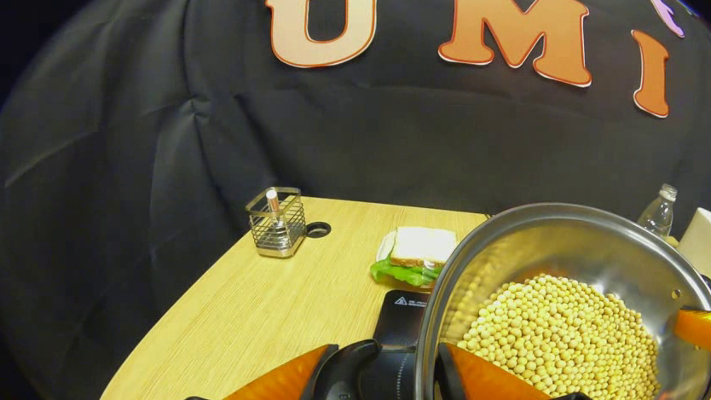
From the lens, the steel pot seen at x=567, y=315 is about 155 millimetres away.
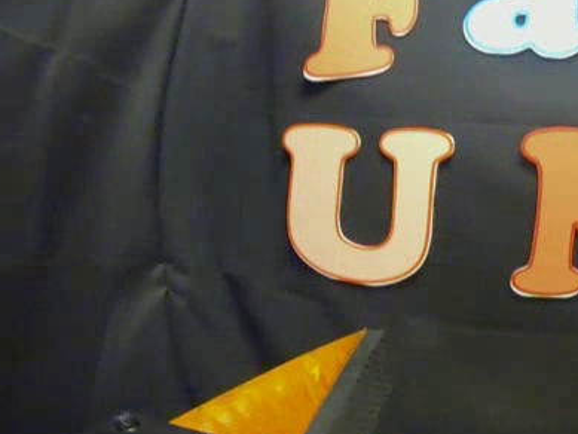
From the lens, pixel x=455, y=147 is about 654 millimetres away.
